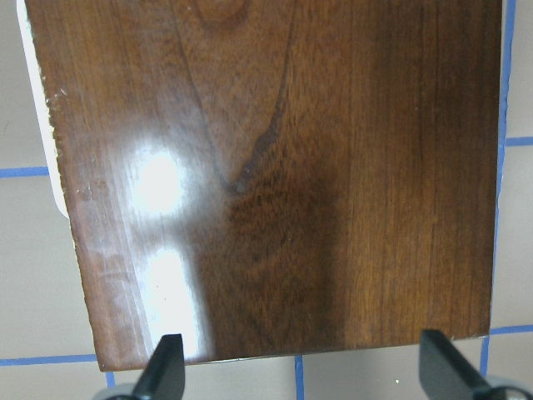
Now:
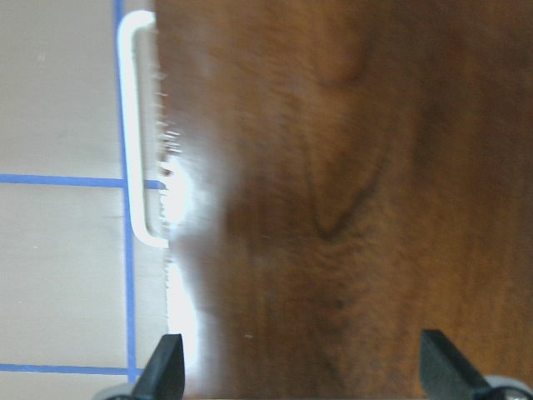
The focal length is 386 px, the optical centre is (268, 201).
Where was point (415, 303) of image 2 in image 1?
[335, 250]
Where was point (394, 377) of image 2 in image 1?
[323, 328]
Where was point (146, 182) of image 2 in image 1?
hidden
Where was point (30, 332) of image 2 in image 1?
[3, 326]
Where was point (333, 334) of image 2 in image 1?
[254, 289]
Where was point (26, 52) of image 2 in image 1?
out of view
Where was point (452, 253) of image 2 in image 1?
[367, 193]
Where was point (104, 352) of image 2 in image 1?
[77, 340]
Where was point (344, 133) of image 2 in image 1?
[234, 76]
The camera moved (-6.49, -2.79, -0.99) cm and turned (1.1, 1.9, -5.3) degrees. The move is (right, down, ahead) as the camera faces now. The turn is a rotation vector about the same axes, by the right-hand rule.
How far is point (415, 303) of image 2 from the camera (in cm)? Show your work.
Same point in image 1: (335, 250)
Lens distortion: small
Corrected for the turn = (335, 250) rotated by (-1.1, -1.9, 5.3) degrees = (317, 263)
Parallax in x = 317 - 415 = -98 px
Pixels from centre = 317 - 268 = 49 px
Depth = (focal length * move right - pixels from centre * move ahead) / parallax = (386 * (-6.49) - 49 * (-0.99)) / (-98) = (-2505.14 - (-48.51)) / (-98) = -2456.63 / (-98) = 25.1 cm
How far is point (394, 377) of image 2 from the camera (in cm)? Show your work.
Same point in image 1: (323, 328)
Lens distortion: small
Corrected for the turn = (323, 328) rotated by (-1.1, -1.9, 5.3) degrees = (298, 340)
Parallax in x = 298 - 394 = -96 px
Pixels from centre = 298 - 268 = 30 px
Depth = (focal length * move right - pixels from centre * move ahead) / parallax = (386 * (-6.49) - 30 * (-0.99)) / (-96) = (-2505.14 - (-29.7)) / (-96) = -2475.44 / (-96) = 25.8 cm
